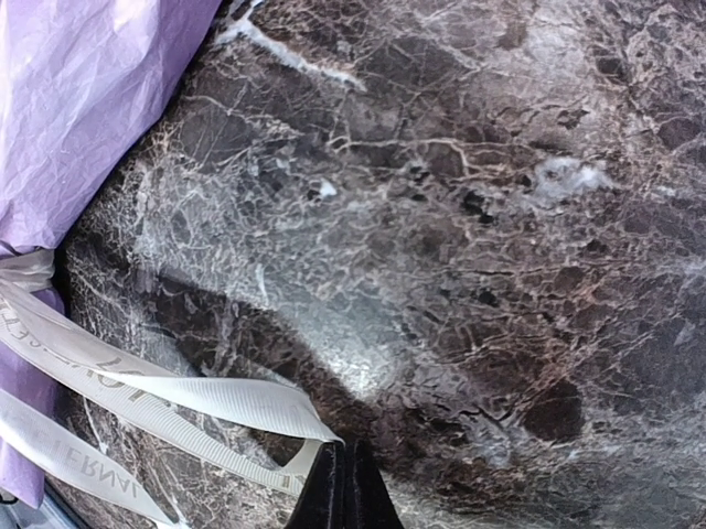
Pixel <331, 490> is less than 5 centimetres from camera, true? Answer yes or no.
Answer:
no
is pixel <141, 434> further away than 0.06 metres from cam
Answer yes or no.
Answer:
yes
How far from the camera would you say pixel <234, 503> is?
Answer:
13 centimetres
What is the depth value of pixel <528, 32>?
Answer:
7 centimetres
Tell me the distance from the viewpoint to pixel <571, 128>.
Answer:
7 centimetres
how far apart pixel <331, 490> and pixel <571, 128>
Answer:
9 centimetres
